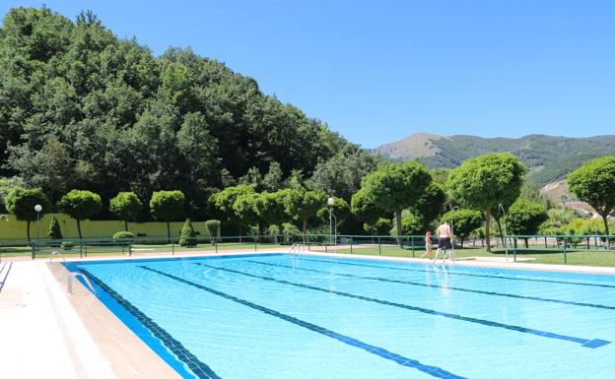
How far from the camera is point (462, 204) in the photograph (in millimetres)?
23844

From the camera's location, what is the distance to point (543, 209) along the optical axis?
90.9ft

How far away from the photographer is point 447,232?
1847cm

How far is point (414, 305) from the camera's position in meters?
10.6

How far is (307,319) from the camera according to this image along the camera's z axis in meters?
9.26

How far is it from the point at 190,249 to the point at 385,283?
59.5 feet

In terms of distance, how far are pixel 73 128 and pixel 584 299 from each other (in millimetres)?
46059

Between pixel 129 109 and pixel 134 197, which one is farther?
pixel 129 109

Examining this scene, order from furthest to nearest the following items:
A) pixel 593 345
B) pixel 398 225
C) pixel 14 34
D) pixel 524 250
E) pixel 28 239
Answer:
pixel 14 34 > pixel 28 239 > pixel 398 225 > pixel 524 250 > pixel 593 345

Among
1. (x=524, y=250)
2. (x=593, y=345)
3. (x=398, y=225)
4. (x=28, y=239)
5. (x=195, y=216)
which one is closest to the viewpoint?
(x=593, y=345)

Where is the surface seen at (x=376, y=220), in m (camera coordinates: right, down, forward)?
(5.51, 2.42, 38.59)

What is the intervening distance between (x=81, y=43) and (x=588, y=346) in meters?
61.7

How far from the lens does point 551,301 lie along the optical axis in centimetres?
1071

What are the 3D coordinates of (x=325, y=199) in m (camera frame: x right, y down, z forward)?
(1.46, 0.79, 38.91)

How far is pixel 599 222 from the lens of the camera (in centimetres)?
3331

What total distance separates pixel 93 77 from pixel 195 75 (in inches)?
659

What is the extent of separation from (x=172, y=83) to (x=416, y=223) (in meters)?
36.9

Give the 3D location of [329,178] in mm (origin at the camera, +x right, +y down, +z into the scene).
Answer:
(2281, -1115, 50062)

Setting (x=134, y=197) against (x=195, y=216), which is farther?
(x=195, y=216)

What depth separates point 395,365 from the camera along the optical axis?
20.3ft

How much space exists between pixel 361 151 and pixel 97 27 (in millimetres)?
39132

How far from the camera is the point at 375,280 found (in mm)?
15359

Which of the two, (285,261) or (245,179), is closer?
(285,261)
